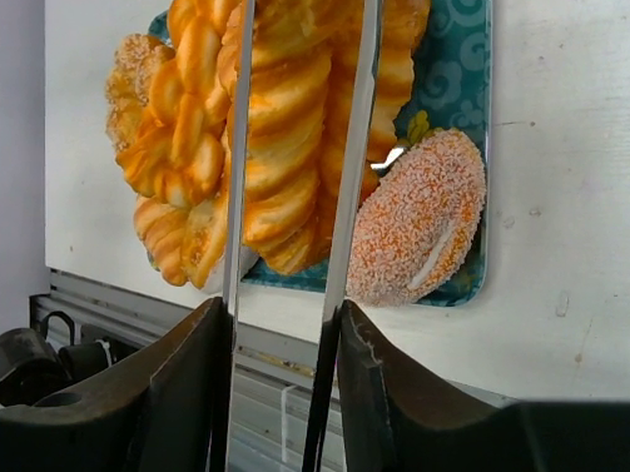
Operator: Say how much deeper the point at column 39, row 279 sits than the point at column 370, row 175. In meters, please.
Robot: 0.560
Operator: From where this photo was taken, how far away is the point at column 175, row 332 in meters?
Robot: 0.110
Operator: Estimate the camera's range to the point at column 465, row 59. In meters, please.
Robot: 0.295
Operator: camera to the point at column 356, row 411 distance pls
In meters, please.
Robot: 0.089
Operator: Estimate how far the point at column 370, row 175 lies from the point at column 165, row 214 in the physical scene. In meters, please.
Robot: 0.247
